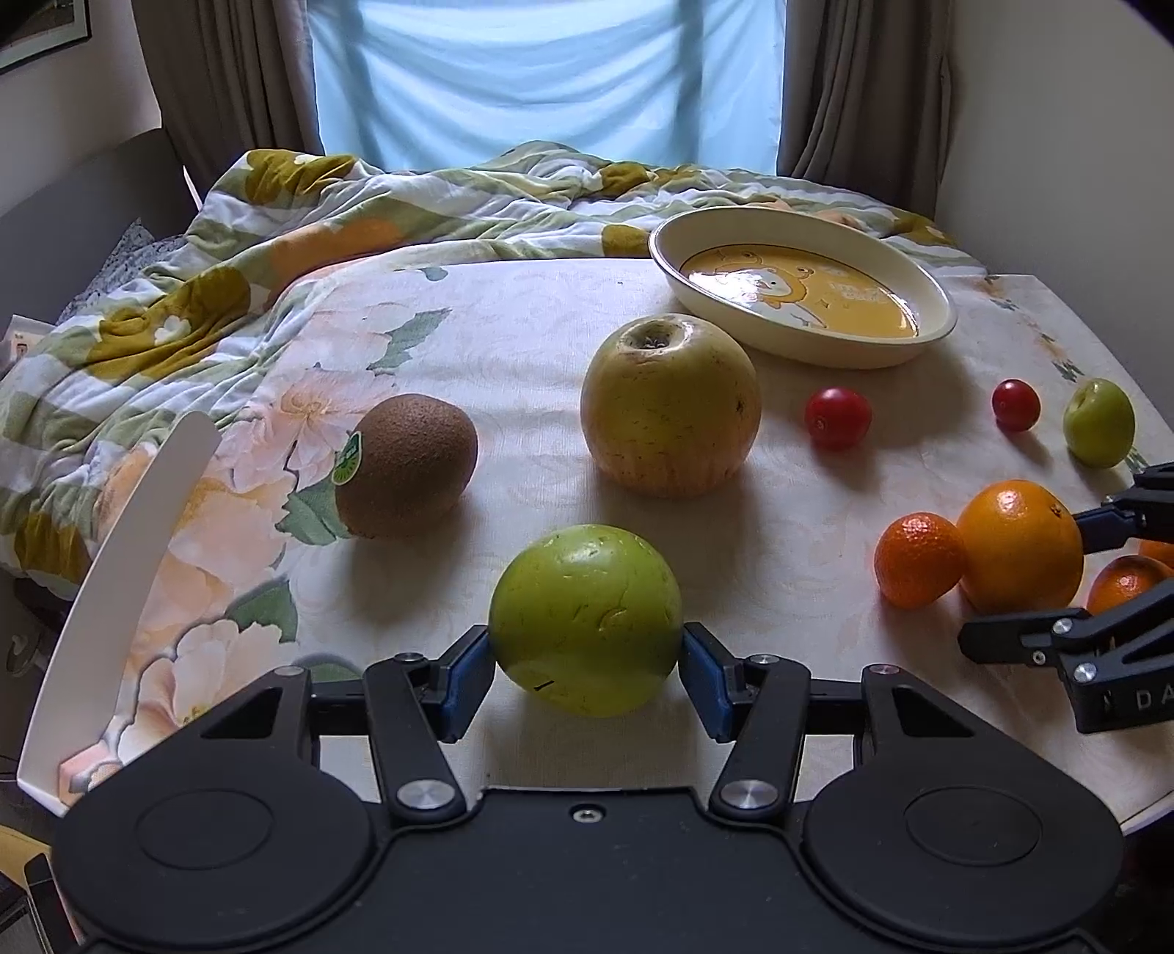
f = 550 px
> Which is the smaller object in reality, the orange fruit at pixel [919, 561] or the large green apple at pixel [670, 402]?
the orange fruit
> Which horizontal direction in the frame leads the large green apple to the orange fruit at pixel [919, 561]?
right
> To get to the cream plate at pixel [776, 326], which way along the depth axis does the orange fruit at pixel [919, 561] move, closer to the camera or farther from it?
farther
